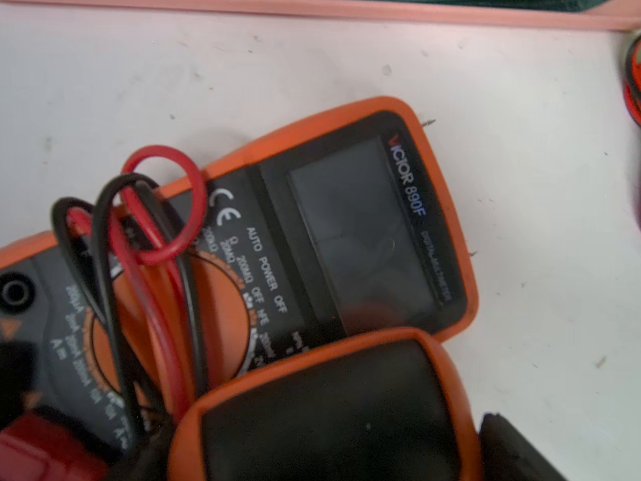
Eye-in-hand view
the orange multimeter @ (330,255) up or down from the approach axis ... up
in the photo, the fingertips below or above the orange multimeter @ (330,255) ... below
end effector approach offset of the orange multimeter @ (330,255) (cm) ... 3
